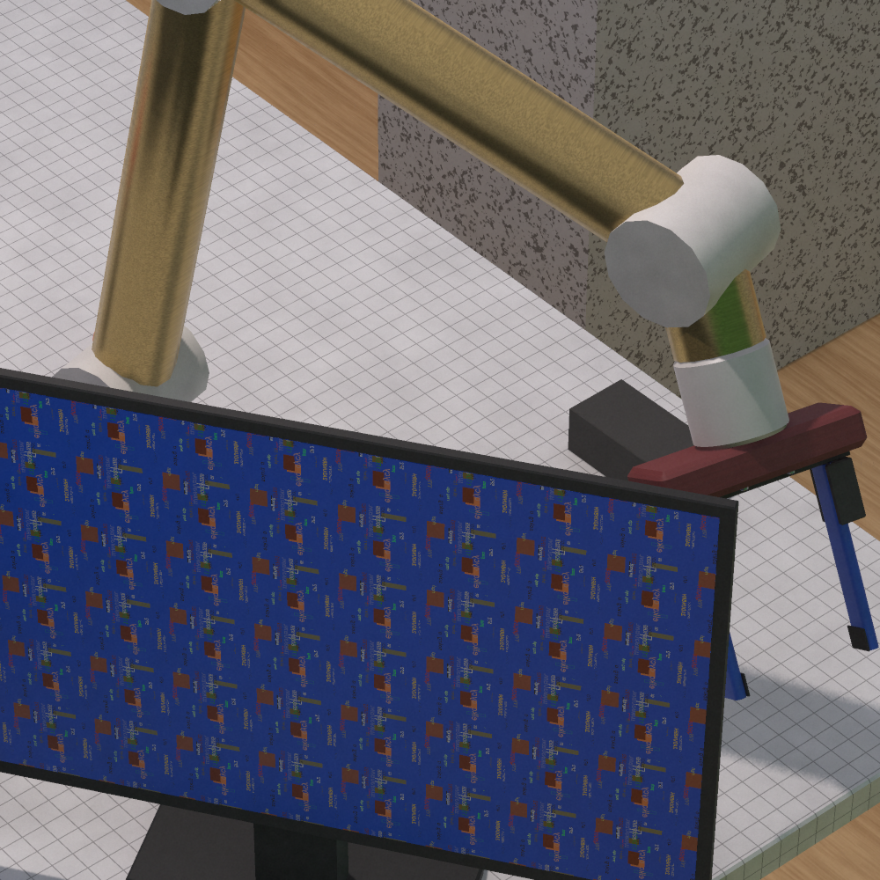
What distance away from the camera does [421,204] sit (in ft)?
13.565

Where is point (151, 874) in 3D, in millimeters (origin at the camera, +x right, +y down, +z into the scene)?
(-186, 280, 2535)

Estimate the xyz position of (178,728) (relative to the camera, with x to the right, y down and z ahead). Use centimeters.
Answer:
(-16.3, 17.9, 244.3)

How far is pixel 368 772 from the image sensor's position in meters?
2.422

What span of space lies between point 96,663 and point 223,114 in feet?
1.240

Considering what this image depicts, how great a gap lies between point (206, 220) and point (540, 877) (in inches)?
32.47

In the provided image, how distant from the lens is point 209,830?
2566 millimetres

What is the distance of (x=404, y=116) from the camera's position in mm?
4087

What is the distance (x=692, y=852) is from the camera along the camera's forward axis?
2.390m

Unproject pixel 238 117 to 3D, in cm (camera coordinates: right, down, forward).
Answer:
(-16.4, -26.3, 319.7)

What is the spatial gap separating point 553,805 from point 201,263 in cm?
78.6

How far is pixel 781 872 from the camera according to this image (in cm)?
369.3

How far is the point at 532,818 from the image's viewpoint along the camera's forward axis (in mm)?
2409

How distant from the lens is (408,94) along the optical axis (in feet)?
7.952

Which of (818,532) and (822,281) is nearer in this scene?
(818,532)

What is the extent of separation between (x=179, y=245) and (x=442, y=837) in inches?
17.63

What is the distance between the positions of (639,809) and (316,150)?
0.934 m

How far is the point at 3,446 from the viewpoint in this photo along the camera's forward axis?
233.0 centimetres

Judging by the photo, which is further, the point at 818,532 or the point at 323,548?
the point at 818,532

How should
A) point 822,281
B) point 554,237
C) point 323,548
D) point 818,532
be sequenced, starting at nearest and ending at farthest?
point 323,548 < point 818,532 < point 554,237 < point 822,281

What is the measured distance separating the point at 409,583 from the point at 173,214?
0.392m

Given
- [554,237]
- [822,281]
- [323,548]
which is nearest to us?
[323,548]
